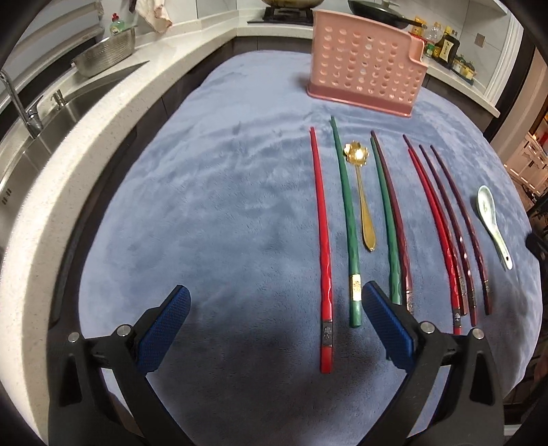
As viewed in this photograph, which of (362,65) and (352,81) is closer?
(362,65)

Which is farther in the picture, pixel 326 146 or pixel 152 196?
pixel 326 146

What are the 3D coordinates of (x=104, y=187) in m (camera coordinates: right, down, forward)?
(-0.215, -0.045, 0.201)

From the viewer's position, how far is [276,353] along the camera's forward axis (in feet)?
0.405

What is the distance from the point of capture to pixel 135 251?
151 mm

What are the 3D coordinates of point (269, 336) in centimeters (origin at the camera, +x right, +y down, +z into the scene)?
(-0.3, 7.8, 12.9)

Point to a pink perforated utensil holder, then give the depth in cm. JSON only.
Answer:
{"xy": [365, 62], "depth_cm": 21.3}

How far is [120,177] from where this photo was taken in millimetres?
227

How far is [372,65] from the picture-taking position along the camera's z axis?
0.212 meters

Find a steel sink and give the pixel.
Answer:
(31, 137)

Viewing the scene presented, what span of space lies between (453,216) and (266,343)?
0.231m

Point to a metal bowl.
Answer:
(106,55)

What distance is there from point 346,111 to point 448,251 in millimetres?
229

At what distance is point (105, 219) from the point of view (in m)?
0.170

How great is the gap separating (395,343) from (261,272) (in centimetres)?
10.5

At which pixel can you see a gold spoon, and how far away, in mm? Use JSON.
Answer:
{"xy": [361, 192], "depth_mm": 188}

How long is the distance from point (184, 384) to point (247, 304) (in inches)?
3.15

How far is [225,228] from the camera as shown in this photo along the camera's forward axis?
0.163 meters

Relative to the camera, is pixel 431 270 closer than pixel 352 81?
Yes

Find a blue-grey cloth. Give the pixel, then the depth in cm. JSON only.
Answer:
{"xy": [212, 206], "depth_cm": 17.2}

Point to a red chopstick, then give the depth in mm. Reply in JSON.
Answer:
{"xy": [322, 247], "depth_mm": 158}

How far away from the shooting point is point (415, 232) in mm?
169

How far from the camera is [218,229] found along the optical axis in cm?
16.3
